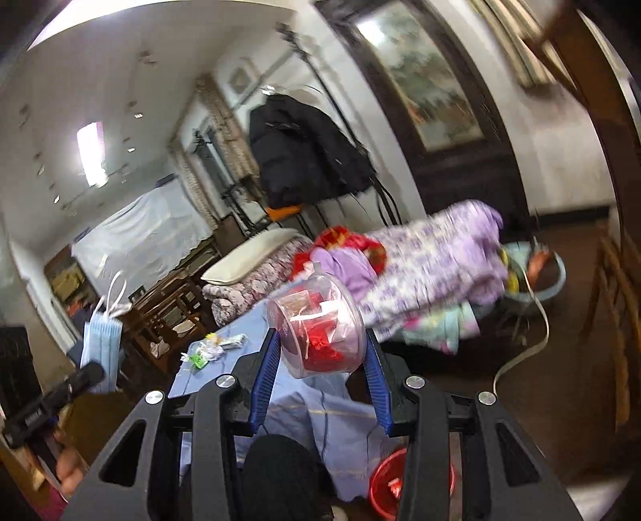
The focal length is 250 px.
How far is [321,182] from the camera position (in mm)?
1245

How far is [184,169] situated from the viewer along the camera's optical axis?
9.222ft

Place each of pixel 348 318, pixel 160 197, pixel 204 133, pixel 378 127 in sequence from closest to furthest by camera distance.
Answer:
pixel 348 318
pixel 378 127
pixel 204 133
pixel 160 197

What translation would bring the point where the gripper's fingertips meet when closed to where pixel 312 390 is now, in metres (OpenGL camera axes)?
(-0.020, -0.192, -0.315)

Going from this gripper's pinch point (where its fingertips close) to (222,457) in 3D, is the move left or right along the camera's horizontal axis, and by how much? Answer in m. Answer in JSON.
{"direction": "left", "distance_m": 0.025}

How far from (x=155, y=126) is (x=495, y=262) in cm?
335.9

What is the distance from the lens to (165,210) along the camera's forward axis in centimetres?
307.0

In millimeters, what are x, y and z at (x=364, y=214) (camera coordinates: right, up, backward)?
(309, 426, -1763)

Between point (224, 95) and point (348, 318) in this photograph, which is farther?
point (224, 95)

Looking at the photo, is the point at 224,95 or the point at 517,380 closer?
the point at 517,380

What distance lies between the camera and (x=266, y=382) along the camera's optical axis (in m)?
0.089

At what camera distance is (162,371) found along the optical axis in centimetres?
125.1

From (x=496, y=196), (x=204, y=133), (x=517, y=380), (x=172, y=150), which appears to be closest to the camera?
(x=517, y=380)

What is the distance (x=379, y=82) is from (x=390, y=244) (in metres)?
0.907

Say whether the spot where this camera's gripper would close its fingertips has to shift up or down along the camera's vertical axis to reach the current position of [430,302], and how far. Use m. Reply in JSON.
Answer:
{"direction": "down", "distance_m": 0.049}

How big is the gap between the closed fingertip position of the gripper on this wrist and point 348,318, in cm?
2.6

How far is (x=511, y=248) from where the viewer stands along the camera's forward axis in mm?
871

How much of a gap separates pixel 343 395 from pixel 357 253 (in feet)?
2.105

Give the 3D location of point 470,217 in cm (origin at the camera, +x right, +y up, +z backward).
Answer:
(60.7, 22.5, -86.5)

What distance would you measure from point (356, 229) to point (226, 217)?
200.2 centimetres

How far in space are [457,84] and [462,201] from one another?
24.93 inches

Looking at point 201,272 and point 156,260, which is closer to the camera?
point 156,260

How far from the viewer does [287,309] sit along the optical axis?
115 mm

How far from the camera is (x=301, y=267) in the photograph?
148.2 centimetres

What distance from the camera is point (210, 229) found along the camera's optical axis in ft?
11.439

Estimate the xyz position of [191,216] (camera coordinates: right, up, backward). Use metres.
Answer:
(-1.995, 0.857, -3.337)
